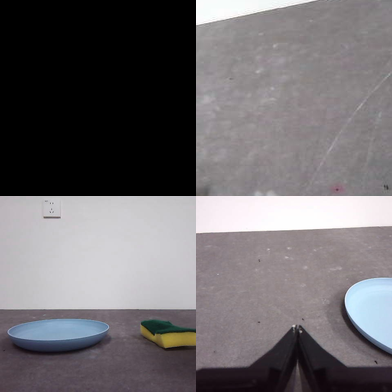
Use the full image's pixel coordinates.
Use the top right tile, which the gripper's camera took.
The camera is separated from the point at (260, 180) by 0.332 m.
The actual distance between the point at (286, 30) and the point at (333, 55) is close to 0.153 m.
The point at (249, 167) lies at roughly 0.351 m from the camera.
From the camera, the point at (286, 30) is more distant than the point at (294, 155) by 0.302 m.
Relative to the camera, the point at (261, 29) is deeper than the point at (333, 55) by 0.159 m.
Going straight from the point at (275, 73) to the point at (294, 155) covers 0.186 m.
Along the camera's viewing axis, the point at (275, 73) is 0.517 m out.
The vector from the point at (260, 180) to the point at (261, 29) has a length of 0.406 m.
